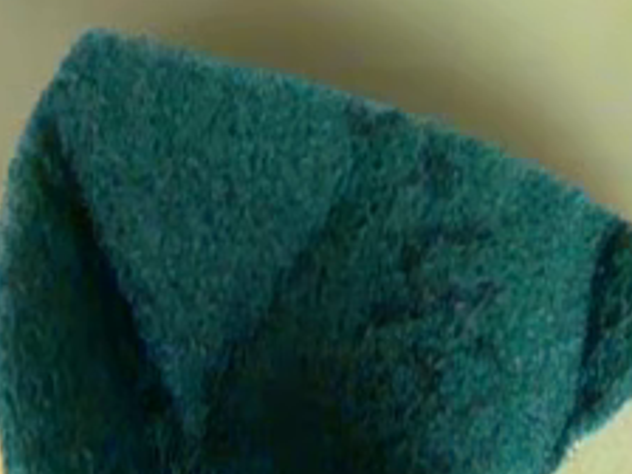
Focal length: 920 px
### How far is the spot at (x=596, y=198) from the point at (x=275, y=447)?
Around 4.9 cm.

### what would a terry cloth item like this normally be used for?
it's normally used for drying or wiping things.

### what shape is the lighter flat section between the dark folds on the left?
roughly a downward-pointing triangle

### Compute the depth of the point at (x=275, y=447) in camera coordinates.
Around 8.9 cm.

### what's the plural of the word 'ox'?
the plural of 'ox' is 'oxen'.

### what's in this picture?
a close-up of a folded, fuzzy teal cloth that looks like a towel, against a plain cream-colored background.

